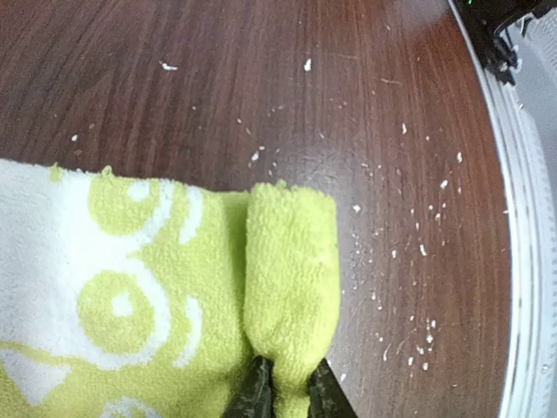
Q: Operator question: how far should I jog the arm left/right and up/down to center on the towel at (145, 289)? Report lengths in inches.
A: 1.7 inches to the left; 1.4 inches up
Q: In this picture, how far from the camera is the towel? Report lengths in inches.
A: 3.1 inches
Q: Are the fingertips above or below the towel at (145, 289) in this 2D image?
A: below
